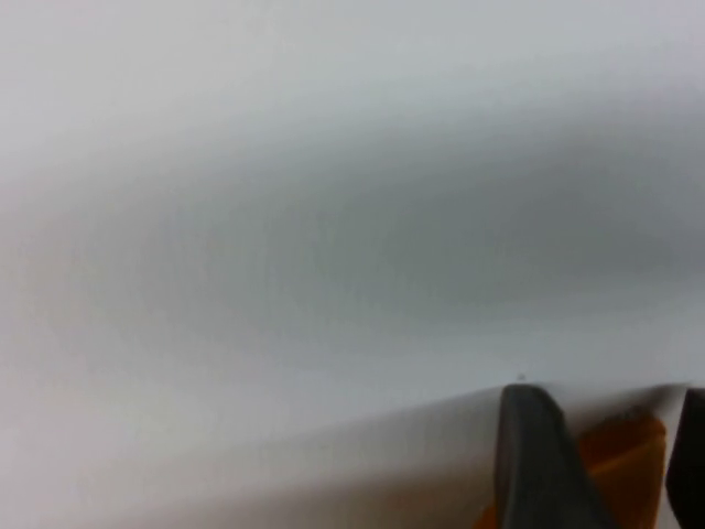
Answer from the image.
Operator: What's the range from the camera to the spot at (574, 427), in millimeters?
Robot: Estimated at 121mm.
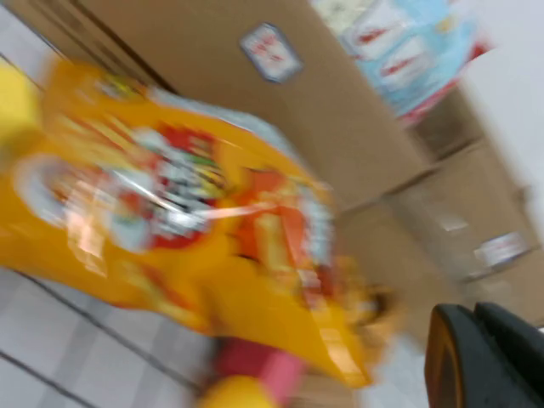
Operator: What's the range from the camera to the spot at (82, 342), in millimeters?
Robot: Estimated at 272mm.
